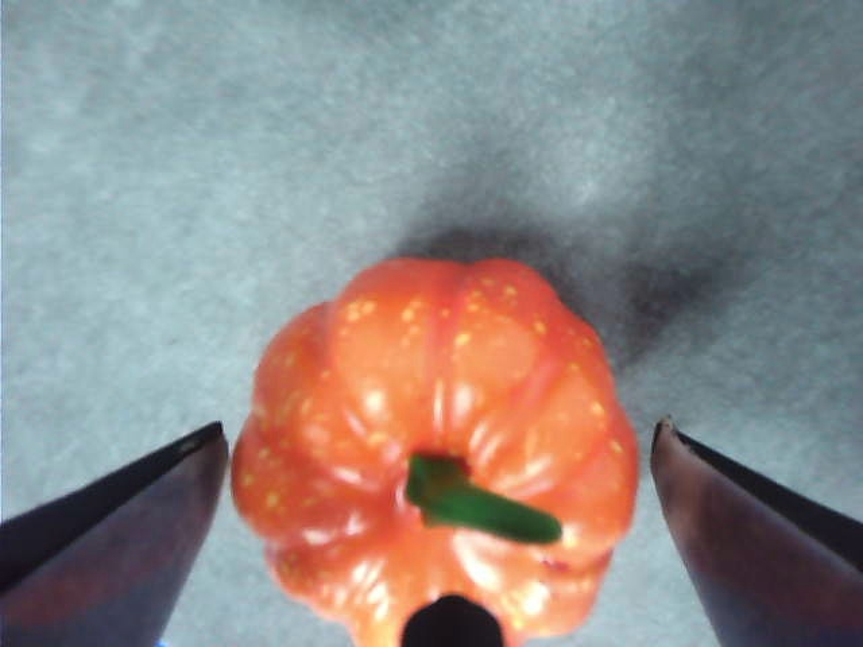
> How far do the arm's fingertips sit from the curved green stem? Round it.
5 cm
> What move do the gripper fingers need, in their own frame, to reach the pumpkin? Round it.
0 cm to the left, 2 cm up, 3 cm back
